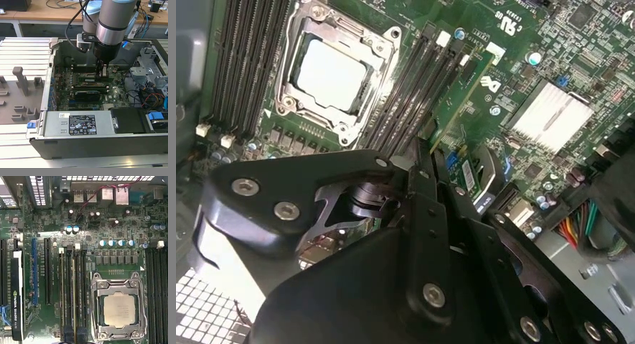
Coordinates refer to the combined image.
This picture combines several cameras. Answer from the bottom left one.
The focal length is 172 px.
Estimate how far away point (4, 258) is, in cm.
23.3
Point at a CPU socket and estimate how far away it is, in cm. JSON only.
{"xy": [118, 309], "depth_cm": 23.3}
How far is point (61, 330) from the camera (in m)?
0.233
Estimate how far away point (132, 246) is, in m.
0.245
